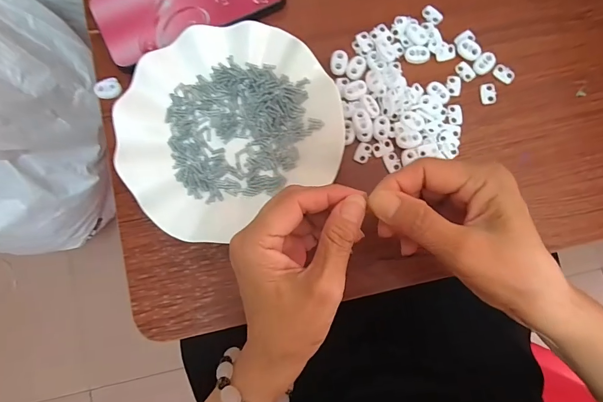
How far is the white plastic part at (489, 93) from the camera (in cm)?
33.1
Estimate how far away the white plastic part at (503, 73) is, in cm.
33.3
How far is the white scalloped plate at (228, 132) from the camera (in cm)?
31.2
